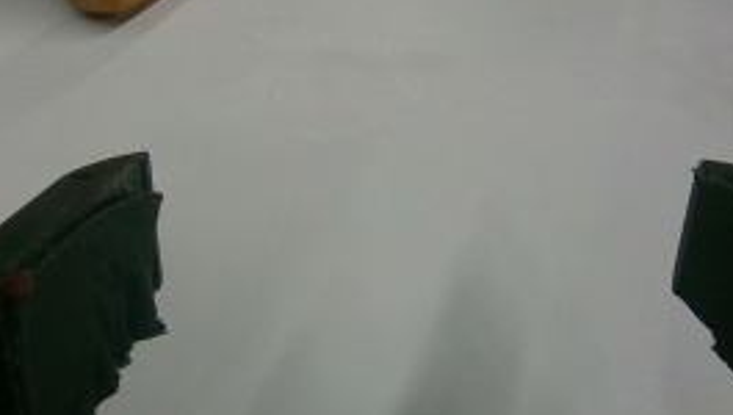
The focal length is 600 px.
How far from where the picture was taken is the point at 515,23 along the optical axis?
9.65 inches

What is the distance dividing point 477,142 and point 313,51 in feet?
0.22

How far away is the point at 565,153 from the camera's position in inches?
7.90

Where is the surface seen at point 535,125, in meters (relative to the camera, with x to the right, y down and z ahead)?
(0.058, -0.028, 0.207)

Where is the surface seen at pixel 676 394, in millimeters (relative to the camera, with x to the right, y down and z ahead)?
(77, 46, 152)

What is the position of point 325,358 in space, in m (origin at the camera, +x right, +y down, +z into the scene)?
(-0.010, 0.035, 0.143)

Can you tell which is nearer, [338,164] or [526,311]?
[526,311]

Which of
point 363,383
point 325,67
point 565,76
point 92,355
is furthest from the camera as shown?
point 565,76

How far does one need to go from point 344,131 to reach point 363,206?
1.17 inches

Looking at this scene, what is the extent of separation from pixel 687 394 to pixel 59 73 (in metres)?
0.20

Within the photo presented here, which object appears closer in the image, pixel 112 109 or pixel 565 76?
pixel 112 109

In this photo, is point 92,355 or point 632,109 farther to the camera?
point 632,109

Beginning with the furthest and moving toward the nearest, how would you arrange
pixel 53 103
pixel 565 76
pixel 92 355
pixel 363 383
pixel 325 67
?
pixel 565 76 > pixel 325 67 > pixel 53 103 > pixel 363 383 > pixel 92 355

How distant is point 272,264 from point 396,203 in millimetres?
41

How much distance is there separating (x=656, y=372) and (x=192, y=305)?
11.7 cm

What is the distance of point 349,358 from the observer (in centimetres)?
14.4

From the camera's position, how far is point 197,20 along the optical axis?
0.695 feet

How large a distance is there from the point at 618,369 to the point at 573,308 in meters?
0.02

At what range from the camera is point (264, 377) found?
0.452ft

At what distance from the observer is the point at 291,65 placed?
205mm

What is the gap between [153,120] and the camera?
179 millimetres

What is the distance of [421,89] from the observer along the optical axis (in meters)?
0.21

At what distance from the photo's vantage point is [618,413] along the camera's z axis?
0.15 m
